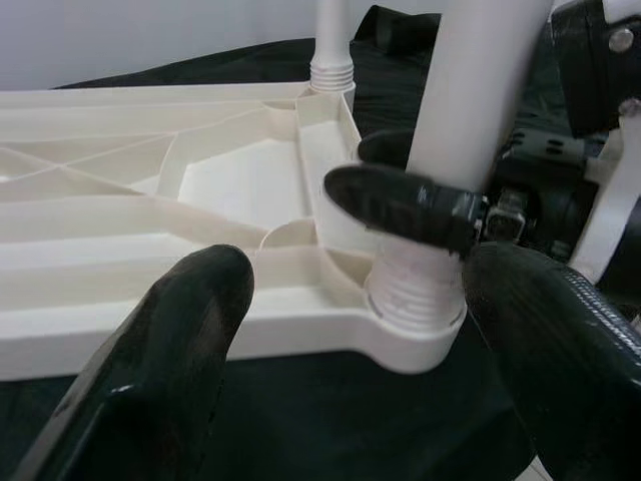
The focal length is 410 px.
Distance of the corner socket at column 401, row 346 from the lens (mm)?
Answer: 191 millimeters
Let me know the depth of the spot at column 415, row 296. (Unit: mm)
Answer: 184 millimeters
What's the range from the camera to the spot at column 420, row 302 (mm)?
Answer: 184 millimeters
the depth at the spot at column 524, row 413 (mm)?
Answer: 73 millimeters
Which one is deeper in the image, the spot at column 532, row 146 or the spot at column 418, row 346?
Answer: the spot at column 418, row 346
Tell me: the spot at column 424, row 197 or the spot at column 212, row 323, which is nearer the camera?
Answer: the spot at column 212, row 323
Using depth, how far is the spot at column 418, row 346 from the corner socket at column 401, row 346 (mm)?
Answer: 8 millimeters
